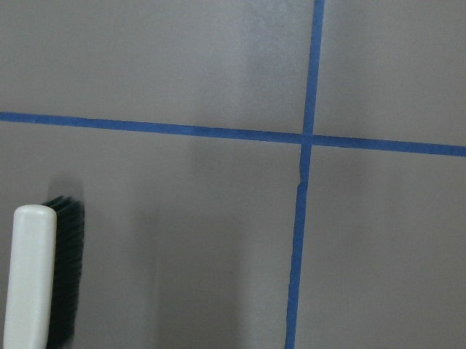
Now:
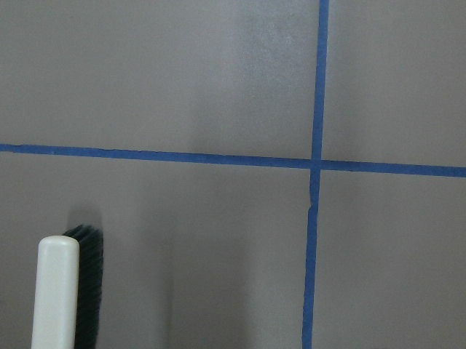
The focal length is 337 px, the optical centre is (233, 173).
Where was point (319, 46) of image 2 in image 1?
[315, 15]
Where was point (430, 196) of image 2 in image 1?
[425, 175]
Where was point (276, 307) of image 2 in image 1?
[261, 286]
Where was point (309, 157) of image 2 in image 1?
[300, 131]
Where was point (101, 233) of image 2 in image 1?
[82, 205]
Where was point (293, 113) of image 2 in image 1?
[285, 85]
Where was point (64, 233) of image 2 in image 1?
[42, 203]
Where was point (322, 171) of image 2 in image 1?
[313, 146]
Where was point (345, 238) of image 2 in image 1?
[335, 217]
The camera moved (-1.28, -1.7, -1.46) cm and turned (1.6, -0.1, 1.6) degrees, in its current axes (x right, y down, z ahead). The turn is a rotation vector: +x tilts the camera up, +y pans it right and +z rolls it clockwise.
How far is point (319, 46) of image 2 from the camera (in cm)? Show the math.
Match in image 1: (315, 15)
Lens distortion: small
With the camera's turn undone = (315, 15) rotated by (-1.6, 0.1, -1.6) degrees = (310, 24)
Disparity in y = 24 - 46 = -22 px
Pixels from centre = 24 - 173 = -149 px
Depth = (focal length * move down - pixels from centre * move ahead) / disparity = (337 * (-1.7) - (-149) * (-1.46)) / (-22) = (-572.9 - 217.54) / (-22) = -790.44 / (-22) = 35.9 cm
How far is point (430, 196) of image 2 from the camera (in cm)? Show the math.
Match in image 1: (425, 175)
Lens distortion: small
With the camera's turn undone = (425, 175) rotated by (-1.6, 0.1, -1.6) degrees = (426, 179)
Disparity in y = 179 - 196 = -17 px
Pixels from centre = 179 - 173 = 6 px
Depth = (focal length * move down - pixels from centre * move ahead) / disparity = (337 * (-1.7) - 6 * (-1.46)) / (-17) = (-572.9 - (-8.76)) / (-17) = -564.14 / (-17) = 33.2 cm
